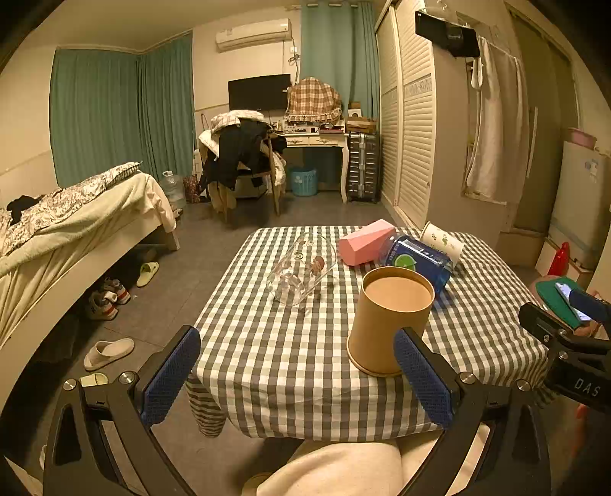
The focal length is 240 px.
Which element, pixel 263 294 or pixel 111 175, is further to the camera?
pixel 111 175

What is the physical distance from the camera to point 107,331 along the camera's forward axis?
2.876 feet

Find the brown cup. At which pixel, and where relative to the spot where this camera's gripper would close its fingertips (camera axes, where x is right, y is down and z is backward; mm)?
(389, 318), offset (79, 14, -56)

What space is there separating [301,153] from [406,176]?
1.319 m

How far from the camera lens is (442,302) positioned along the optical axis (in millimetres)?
302

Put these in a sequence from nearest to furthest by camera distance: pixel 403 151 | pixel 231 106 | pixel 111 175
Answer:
pixel 111 175
pixel 403 151
pixel 231 106

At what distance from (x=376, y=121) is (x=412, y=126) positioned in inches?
39.71

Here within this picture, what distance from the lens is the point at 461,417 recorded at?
44 mm

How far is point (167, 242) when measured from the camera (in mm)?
1555

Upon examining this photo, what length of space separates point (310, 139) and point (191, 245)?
1.462m

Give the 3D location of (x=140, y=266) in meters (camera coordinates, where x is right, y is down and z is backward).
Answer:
(-1.109, 0.040, -1.402)

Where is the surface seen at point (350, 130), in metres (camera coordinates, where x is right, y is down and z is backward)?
(0.542, -1.312, -2.059)

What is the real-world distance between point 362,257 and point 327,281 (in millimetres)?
73

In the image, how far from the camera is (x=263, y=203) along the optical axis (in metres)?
2.359

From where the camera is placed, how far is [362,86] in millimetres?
2005

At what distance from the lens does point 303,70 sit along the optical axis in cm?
201.0

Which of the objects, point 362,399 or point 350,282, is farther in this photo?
point 350,282

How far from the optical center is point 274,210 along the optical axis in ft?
7.176
